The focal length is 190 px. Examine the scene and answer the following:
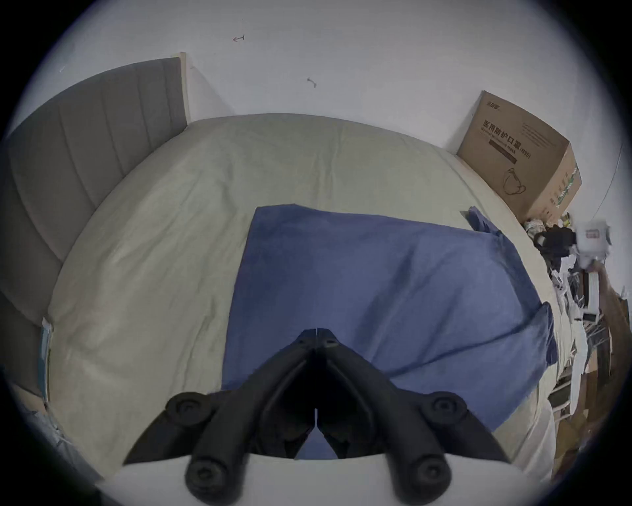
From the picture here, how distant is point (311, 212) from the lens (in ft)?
0.878

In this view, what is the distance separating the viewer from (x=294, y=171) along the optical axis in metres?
0.343

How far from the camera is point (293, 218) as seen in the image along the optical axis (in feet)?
0.839

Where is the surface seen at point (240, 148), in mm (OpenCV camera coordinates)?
(-191, -269, 402)

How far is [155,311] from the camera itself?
154mm

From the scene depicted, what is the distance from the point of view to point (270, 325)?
168mm

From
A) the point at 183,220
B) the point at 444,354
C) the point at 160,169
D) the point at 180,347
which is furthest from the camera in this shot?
the point at 160,169

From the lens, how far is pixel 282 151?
1.310 ft

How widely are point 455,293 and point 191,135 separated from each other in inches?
33.01

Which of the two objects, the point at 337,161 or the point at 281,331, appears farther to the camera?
the point at 337,161

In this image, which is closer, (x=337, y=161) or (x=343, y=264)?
(x=343, y=264)

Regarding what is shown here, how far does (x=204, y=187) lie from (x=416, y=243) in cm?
36.7

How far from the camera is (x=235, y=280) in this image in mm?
192

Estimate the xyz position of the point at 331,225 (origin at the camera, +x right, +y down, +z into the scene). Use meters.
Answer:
(0.021, -0.040, 0.256)

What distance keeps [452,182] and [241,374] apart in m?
0.695

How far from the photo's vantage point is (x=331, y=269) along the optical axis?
0.212 m

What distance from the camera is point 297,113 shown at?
0.702m

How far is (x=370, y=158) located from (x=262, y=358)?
1.627 ft

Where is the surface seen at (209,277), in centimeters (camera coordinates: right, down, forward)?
(-12.2, 2.7, 19.0)

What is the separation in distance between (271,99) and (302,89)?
148mm

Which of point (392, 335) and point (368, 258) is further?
point (368, 258)

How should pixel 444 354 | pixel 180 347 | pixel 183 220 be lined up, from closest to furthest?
pixel 180 347 → pixel 444 354 → pixel 183 220

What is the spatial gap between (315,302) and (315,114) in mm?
868
